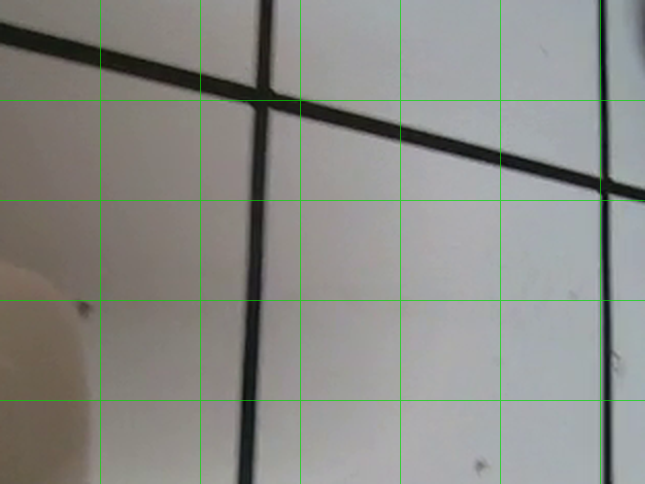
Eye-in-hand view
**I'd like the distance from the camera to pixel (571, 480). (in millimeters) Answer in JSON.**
{"answer_mm": 194}

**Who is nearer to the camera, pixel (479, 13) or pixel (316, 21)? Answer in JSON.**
{"answer": "pixel (316, 21)"}

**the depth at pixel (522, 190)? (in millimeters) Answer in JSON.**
{"answer_mm": 197}

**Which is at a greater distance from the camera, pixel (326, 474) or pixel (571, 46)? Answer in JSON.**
{"answer": "pixel (571, 46)"}

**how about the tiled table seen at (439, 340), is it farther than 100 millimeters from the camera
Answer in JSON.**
{"answer": true}

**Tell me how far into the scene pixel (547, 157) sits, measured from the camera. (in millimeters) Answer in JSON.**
{"answer_mm": 204}

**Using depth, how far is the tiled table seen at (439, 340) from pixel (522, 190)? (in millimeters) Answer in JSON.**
{"answer_mm": 44}

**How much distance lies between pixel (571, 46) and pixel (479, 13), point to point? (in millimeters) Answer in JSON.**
{"answer_mm": 32}

